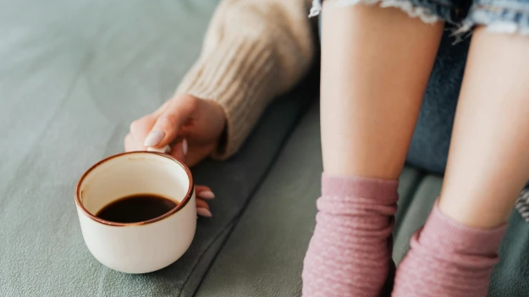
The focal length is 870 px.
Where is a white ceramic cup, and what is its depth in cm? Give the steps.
Position in the image: (138, 234)
Edges: (129, 152), (145, 272)
Size in pixels = √((145 - 129)² + (272 - 152)²) = 121 px
Physical size ≈ 9.9 cm
Depth = focal length · physical size / size in pixels = 870 · 9.9 / 121 = 71.2 cm
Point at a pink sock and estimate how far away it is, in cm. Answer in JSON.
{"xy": [341, 277], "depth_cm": 68.8}
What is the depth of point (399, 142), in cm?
70.1
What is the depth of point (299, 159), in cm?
89.1
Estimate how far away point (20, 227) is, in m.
0.787
